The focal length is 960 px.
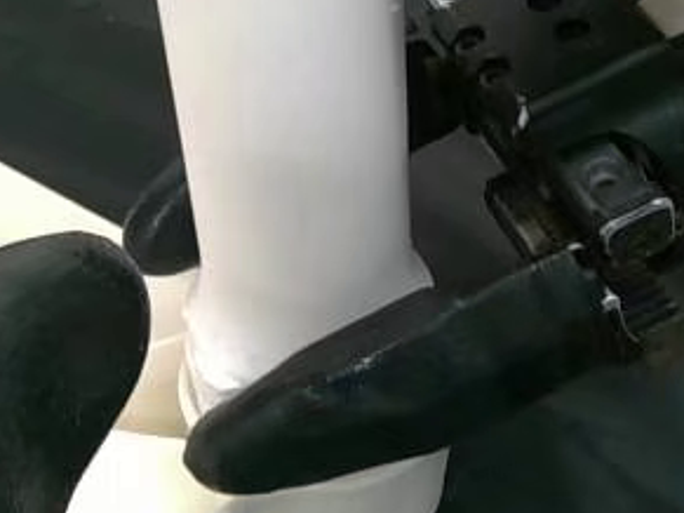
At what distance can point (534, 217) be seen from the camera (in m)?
0.156

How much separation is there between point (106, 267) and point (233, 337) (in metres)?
0.073

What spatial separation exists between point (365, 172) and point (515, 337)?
0.034 metres

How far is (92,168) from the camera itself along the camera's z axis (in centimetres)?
28.0

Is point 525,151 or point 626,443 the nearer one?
point 525,151

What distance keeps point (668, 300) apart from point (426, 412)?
41mm

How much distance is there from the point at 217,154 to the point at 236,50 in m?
0.018

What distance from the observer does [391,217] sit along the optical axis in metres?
0.158

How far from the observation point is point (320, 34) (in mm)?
135

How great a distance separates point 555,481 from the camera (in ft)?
0.670

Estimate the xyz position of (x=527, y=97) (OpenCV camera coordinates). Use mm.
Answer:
(29, -25, 150)

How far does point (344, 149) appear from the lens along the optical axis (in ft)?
0.477

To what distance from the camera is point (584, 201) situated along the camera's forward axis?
143 mm

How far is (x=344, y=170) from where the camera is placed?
0.483 feet

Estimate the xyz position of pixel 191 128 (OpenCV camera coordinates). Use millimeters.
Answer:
(-24, -20, 150)

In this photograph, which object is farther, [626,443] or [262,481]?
[626,443]

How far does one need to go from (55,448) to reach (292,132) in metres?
0.073

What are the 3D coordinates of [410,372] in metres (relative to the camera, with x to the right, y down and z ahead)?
(0.010, 0.017, 0.143)

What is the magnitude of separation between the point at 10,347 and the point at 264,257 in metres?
0.081

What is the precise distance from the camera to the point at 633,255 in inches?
5.66
